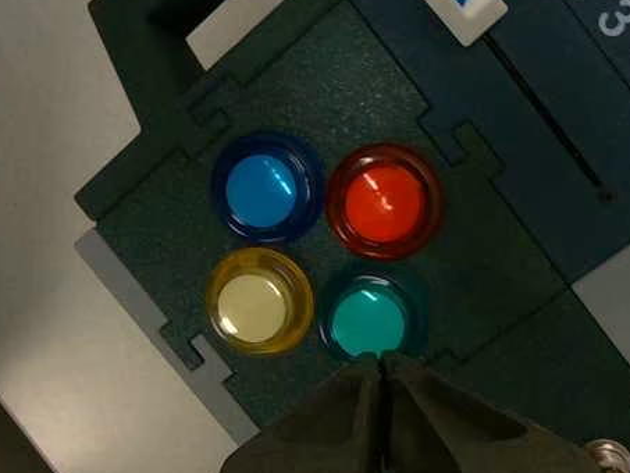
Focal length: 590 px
Input: Range to the green button at (369, 317)? Report lengths in inches. A rough figure will do.
Output: Approximately 6 inches
Input: How far is the spot at pixel (538, 391) from where the picture was taken? Report lengths in inches. A rough figure will do.
Output: Approximately 6 inches
Input: what's the real distance the green button at (369, 317) to the spot at pixel (477, 139)
Report lengths in inches. A rough figure will do.
Output: Approximately 2 inches
Input: Taking 4 inches as the threshold, is the spot at pixel (420, 167) beyond it from the camera? True or false?
Output: True
